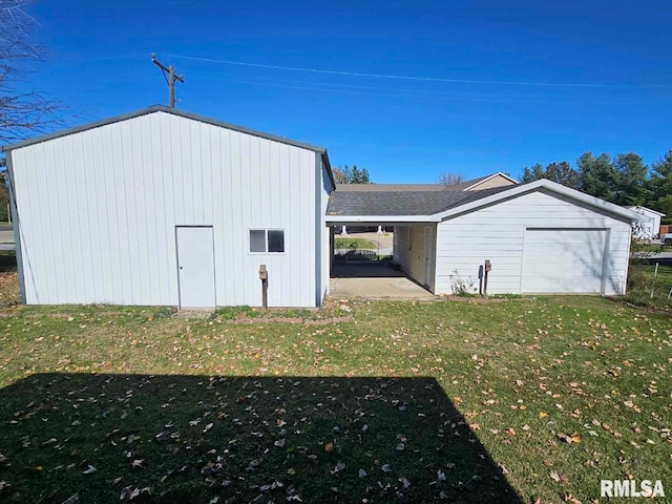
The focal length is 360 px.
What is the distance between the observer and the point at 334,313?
8.18 meters

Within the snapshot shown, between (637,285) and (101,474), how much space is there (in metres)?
14.0

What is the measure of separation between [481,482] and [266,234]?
261 inches

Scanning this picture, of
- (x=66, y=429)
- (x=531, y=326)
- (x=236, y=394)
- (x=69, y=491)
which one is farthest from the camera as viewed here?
(x=531, y=326)

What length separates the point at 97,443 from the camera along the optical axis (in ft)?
11.4

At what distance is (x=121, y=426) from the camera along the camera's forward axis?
377 centimetres

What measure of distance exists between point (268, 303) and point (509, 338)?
5273 millimetres

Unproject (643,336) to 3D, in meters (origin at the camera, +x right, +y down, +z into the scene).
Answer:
(5.79, 1.59, 6.77)

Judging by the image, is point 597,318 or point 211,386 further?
point 597,318

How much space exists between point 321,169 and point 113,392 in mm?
6283

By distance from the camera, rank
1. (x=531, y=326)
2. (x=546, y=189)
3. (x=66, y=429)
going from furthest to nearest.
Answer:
(x=546, y=189) > (x=531, y=326) > (x=66, y=429)

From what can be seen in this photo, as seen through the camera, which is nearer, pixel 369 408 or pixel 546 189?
pixel 369 408

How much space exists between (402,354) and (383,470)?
2.88m

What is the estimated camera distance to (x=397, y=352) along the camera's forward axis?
599 centimetres

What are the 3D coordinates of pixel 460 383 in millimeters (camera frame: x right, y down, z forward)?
(1673, 1772, 4824)

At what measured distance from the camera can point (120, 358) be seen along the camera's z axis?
566 centimetres

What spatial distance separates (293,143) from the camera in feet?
26.8

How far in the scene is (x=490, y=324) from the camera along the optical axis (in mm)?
7602

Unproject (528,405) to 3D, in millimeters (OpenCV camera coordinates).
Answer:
(2275, 1816, 4234)

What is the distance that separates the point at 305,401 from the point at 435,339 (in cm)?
318

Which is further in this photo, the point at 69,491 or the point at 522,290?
the point at 522,290

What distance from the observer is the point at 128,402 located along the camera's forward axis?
4.29 meters

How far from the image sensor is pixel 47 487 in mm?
2881
